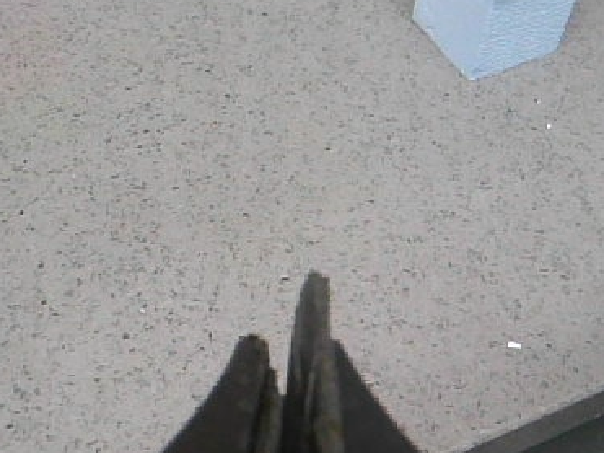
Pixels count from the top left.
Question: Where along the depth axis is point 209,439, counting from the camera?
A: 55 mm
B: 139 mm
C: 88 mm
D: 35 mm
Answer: C

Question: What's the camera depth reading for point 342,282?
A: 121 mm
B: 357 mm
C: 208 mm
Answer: B

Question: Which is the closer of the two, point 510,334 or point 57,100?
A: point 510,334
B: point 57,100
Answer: A

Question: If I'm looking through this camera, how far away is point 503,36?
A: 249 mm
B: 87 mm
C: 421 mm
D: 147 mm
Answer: C

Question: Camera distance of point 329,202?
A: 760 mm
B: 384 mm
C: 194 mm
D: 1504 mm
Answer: B

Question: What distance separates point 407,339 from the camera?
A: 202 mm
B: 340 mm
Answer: B

